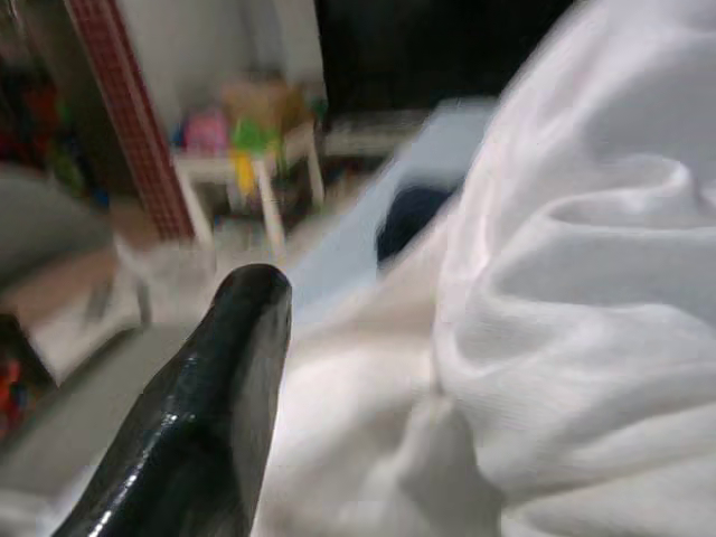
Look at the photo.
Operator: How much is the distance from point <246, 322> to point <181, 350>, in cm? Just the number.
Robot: 1.1
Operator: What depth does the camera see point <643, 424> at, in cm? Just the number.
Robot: 6.8
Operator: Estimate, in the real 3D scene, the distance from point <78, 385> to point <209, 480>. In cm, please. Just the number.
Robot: 90.7
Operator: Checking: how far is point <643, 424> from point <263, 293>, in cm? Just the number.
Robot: 6.7
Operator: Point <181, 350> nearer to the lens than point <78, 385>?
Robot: yes
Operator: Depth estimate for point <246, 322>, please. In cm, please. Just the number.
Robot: 7.6
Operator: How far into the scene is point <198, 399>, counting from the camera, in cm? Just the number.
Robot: 6.0
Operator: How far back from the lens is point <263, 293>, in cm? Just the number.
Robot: 8.7
